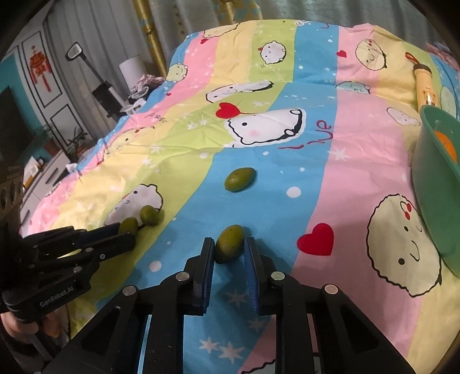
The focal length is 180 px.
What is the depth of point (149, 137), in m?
0.272
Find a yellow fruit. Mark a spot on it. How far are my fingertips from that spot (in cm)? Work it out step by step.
Where the fingertips would meet: at (229, 245), depth ≈ 12.9 cm
Yellow fruit: at (230, 242), depth ≈ 11.9 cm
Forward = object depth − fingertip depth = 11.9 − 12.9 = -1.0 cm
Right of the fingertips ≈ 0.0 cm
Down from the fingertips ≈ -0.5 cm
Distance = √(forward² + right² + down²) = √((-1.0)² + 0.0² + (-0.5)²) = 1.1 cm
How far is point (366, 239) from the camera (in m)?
0.101
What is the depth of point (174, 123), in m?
0.275
